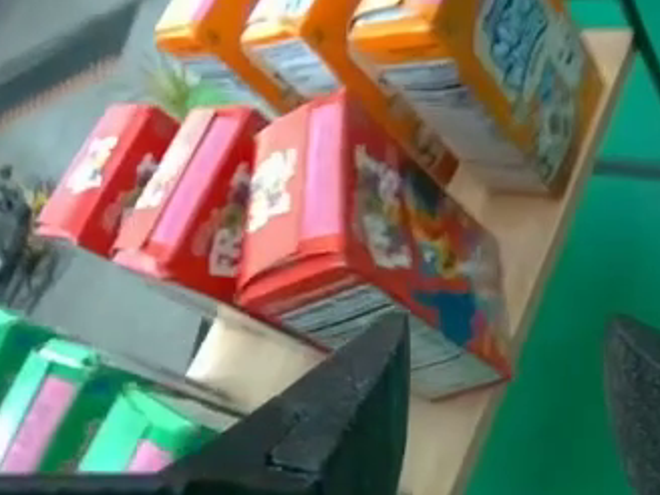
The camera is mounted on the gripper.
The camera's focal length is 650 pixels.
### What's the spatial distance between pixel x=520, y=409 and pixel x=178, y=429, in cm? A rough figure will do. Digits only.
28

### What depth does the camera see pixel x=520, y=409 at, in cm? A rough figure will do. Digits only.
42

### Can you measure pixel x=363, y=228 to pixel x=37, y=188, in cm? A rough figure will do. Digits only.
326

